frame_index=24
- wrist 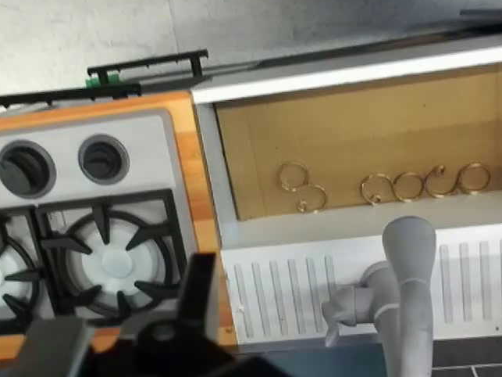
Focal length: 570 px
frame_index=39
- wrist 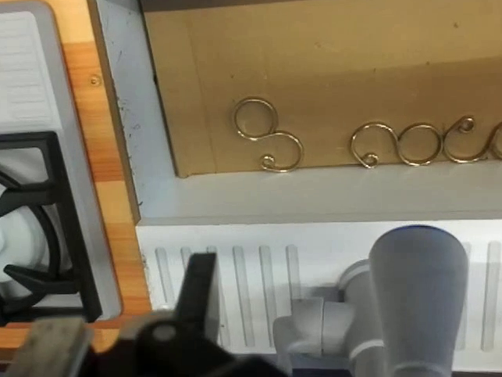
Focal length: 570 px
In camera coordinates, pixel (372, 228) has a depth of 36.1cm.
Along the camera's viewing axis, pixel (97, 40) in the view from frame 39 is 36.1cm out.
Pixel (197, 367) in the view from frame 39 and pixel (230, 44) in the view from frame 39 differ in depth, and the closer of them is pixel (197, 367) in the view from frame 39.
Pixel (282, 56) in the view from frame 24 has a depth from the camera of 109.7cm.
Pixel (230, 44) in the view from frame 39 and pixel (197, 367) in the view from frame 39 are 34.9cm apart.
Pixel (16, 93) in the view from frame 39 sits 36.1cm from the camera.
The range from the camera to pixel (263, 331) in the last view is 40.5cm.
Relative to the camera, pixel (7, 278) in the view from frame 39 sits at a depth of 40.6cm.
